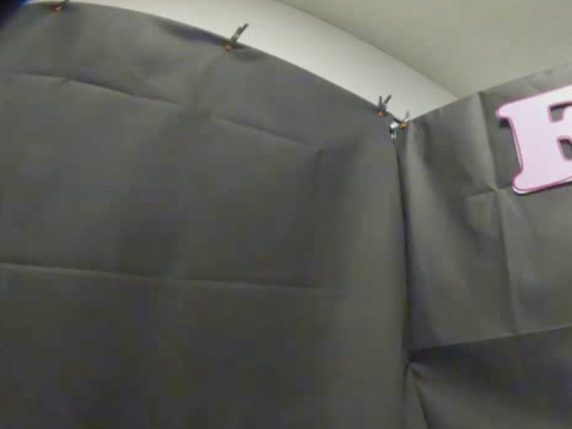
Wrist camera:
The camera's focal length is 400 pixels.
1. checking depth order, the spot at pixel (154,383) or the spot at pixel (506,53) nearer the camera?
the spot at pixel (154,383)
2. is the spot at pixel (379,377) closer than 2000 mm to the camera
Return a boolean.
true
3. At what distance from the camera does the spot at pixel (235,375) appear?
about 705 mm
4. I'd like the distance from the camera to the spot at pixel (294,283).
about 875 mm
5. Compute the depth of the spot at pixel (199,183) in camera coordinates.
about 862 mm
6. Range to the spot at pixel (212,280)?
about 781 mm
